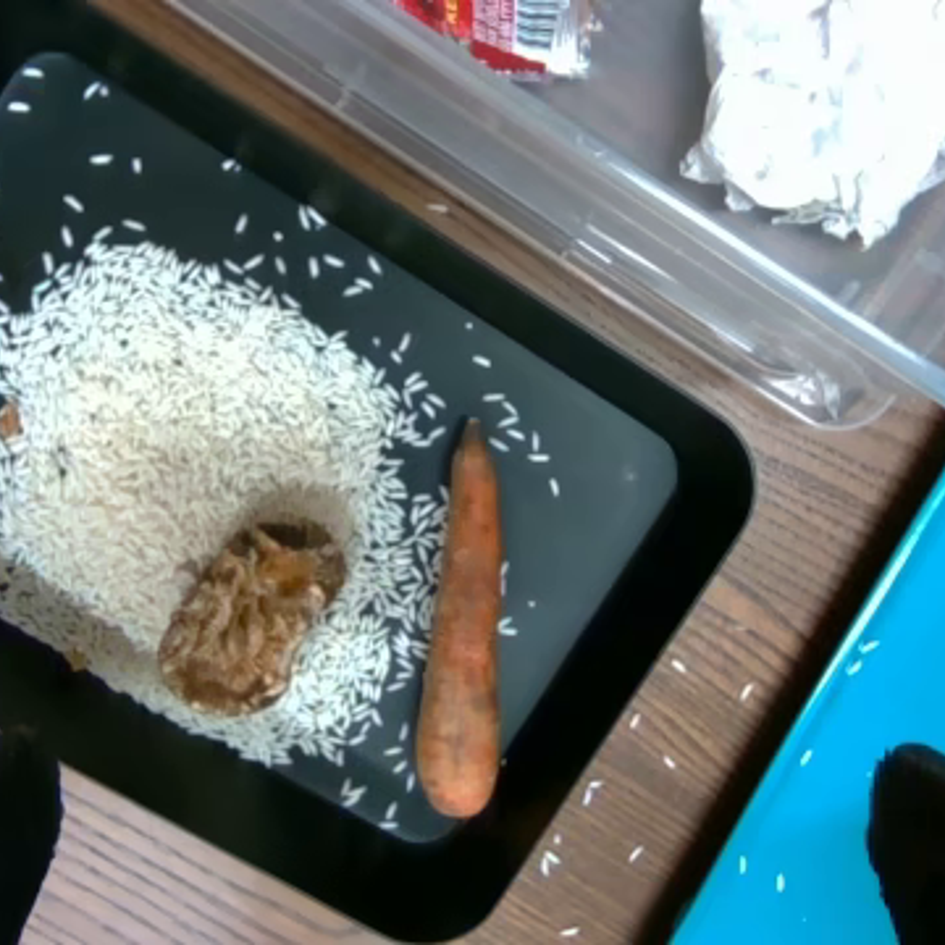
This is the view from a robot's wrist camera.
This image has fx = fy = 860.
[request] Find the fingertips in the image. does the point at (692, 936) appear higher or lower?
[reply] Lower.
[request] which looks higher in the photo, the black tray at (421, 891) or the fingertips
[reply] The fingertips.
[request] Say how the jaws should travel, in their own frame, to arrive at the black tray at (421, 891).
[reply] Left: 1.4 centimeters, down: 17.2 centimeters, forward: 11.9 centimeters.
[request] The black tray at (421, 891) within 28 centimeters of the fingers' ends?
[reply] Yes.
